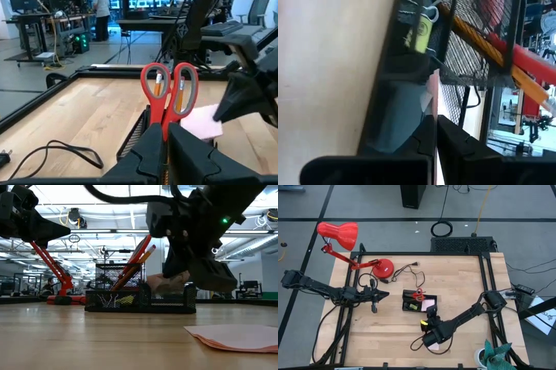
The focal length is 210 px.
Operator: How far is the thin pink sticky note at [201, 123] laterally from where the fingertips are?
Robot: Right 81 mm
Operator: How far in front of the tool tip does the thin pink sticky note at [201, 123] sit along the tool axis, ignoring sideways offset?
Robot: 200 mm
